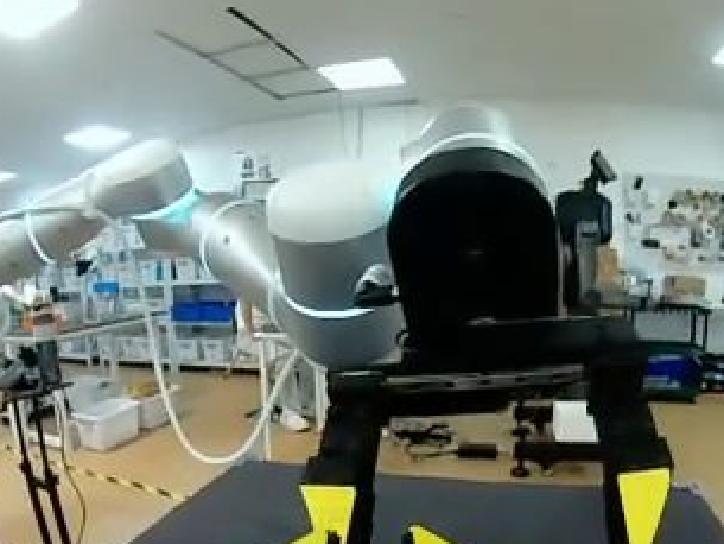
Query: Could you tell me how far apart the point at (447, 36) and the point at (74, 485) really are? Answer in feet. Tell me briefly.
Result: Straight line: 11 feet.
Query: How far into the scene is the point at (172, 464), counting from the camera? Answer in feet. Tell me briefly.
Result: 8 feet.
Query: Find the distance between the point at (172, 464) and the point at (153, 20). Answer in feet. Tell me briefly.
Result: It's about 8 feet.
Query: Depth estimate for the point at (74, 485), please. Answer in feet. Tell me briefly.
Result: The camera is 7 feet from the point at (74, 485).
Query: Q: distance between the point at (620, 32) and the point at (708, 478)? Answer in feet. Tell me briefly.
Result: Just about 9 feet.
